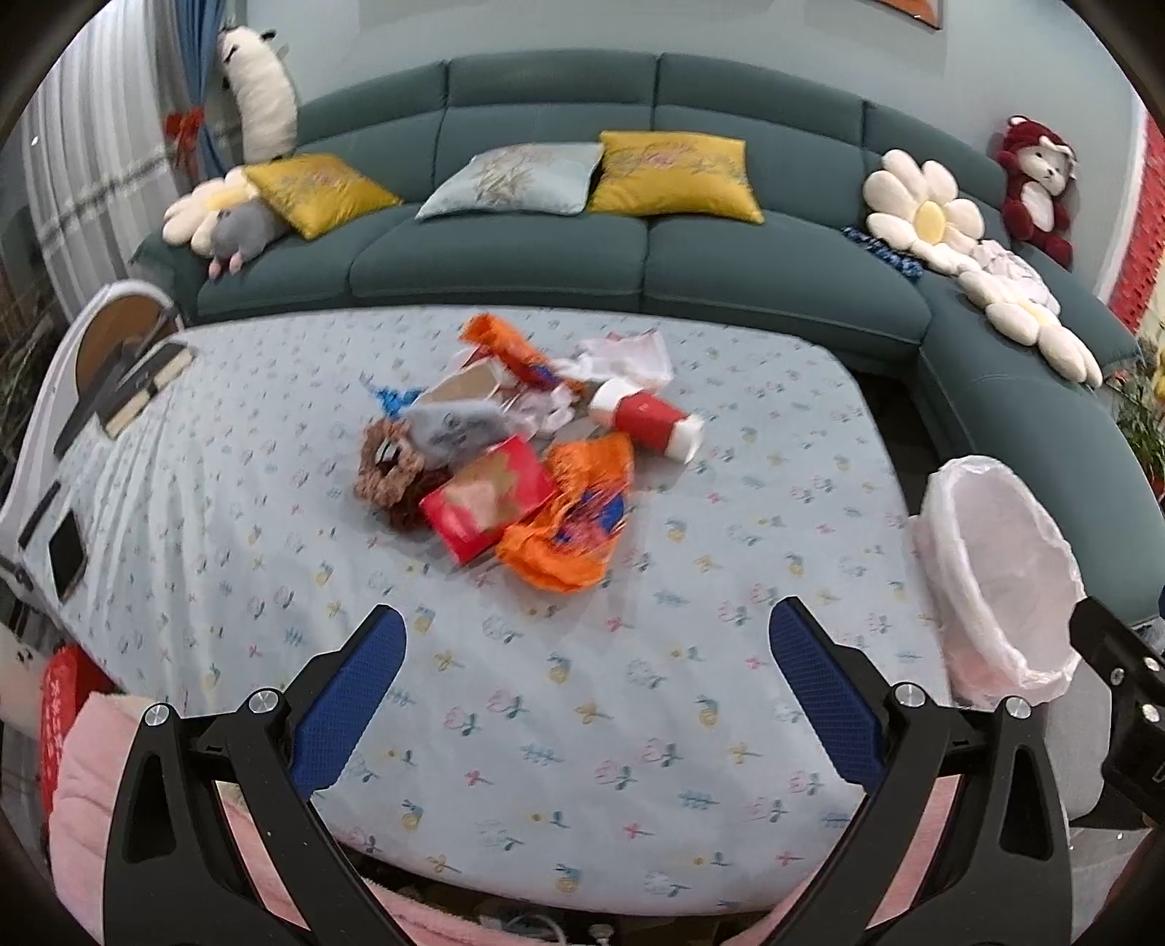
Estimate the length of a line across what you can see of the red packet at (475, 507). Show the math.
Real size: about 8.8 cm
Edges: (440, 534), (539, 462)
Size in pixels = sqrt((539 - 440)^2 + (534 - 462)^2) = 122 px
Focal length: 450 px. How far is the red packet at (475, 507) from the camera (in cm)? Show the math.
Distance from the camera = focal length * real size / size in pixels = 450 * 8.8 / 122 = 32.5 cm
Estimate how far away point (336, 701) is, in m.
0.075
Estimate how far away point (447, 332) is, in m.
0.517
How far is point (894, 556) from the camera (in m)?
0.305
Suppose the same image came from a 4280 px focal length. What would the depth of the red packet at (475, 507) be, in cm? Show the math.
Distance from the camera = focal length * real size / size in pixels = 4280 * 8.8 / 122 = 308.7 cm
